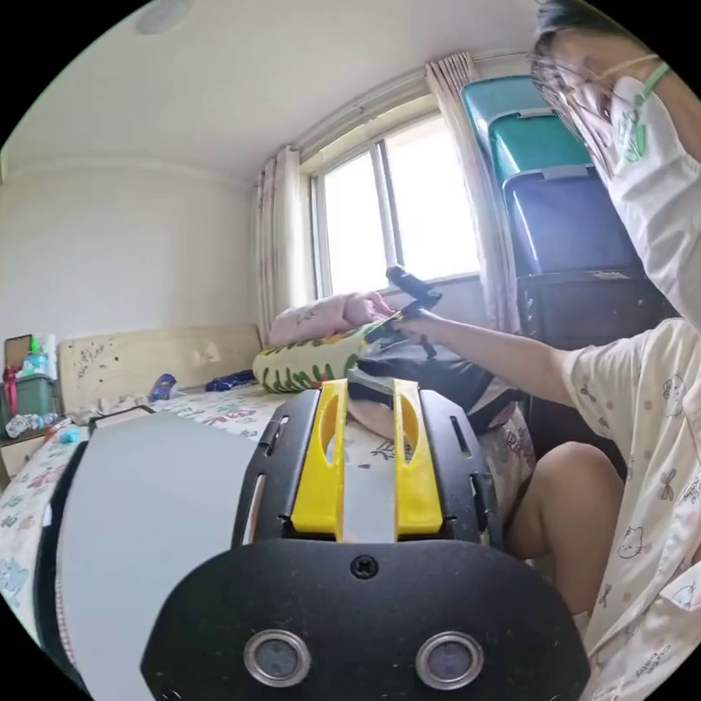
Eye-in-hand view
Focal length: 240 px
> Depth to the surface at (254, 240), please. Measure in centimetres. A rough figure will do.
The surface at (254, 240) sits about 314 centimetres away.
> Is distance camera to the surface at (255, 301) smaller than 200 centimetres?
No
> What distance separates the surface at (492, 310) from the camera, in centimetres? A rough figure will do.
Around 132 centimetres.
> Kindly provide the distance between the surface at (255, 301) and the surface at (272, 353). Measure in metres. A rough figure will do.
They're about 1.64 metres apart.
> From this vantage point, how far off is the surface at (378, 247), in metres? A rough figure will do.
Depth: 2.38 metres.
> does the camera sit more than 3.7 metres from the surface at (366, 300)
No
